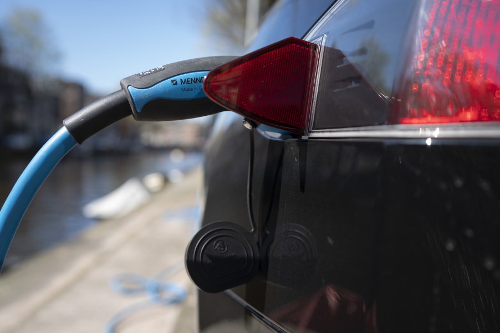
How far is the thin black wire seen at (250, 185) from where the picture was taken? 65.9 cm.
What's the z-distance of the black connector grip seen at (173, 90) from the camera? 60.2 cm.
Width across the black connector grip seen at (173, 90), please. 5.2 cm.
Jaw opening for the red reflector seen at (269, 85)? 9.4 cm.
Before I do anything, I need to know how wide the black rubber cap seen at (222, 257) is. 7.1 cm.
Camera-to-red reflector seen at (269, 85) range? 57.0 cm.
